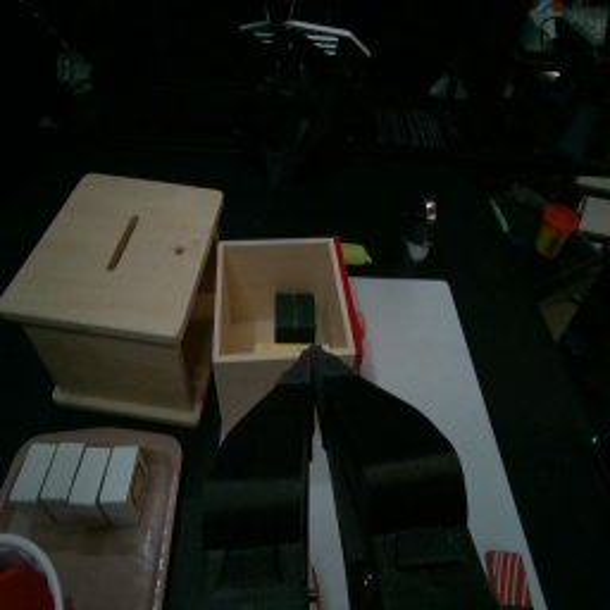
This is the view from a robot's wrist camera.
Camera-to-point (551, 439) range?
A) 68.0 centimetres
B) 37.7 centimetres

B) 37.7 centimetres

Estimate depth: point (568, 418).
A) 85.1 centimetres
B) 405.0 centimetres
C) 185.7 centimetres
D) 39.0 centimetres

D) 39.0 centimetres

How much distance separates the camera from point (246, 542)?
A) 3.3 centimetres
B) 7.0 centimetres
C) 4.8 centimetres
D) 2.3 centimetres

B) 7.0 centimetres

Quick one: depth of point (506, 310)?
A) 46.7 centimetres
B) 99.4 centimetres

A) 46.7 centimetres

In three-dimensional space, how far apart are point (77, 225) and point (494, 284)?
A) 48.5 centimetres
B) 76.8 centimetres
C) 30.6 centimetres
D) 19.3 centimetres

A) 48.5 centimetres

Order point (494, 284) and point (77, 225) by distance to the camera: which is closest?
A) point (494, 284)
B) point (77, 225)

B) point (77, 225)

